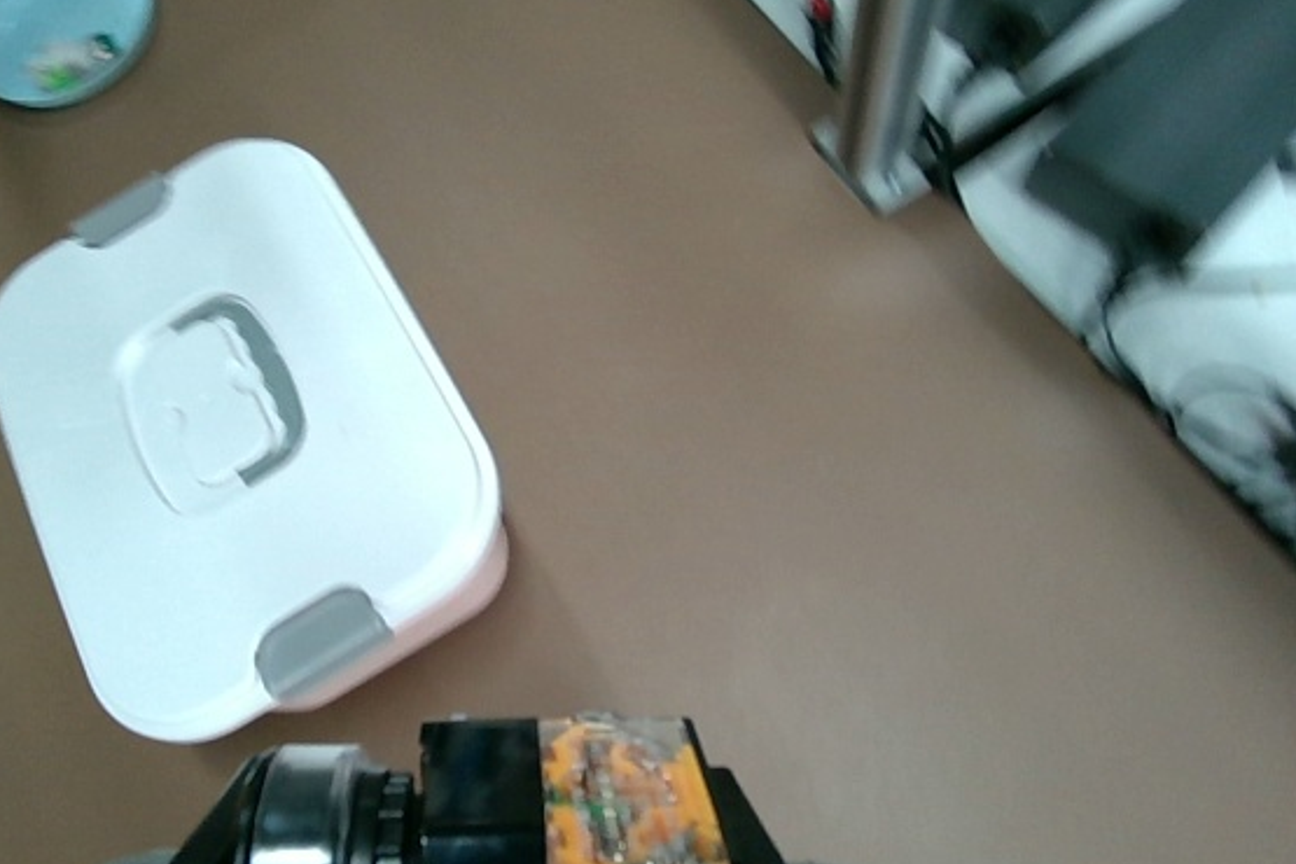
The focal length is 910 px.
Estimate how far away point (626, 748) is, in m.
0.142
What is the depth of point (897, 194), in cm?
63.1
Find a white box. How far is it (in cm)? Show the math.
Position in the image: (227, 496)
Opposite edges: (38, 541), (431, 344)
Span in the image = √((431 - 38)² + (541 - 344)²) = 440 px
Physical span ≈ 24.3 cm
Depth = focal length · physical span / span in the image = 910 · 24.3 / 440 = 50.3 cm
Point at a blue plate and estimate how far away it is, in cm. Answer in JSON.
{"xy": [59, 22], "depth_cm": 84.3}
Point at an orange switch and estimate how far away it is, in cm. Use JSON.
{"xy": [577, 846], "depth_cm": 12.0}
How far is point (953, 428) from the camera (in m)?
0.575
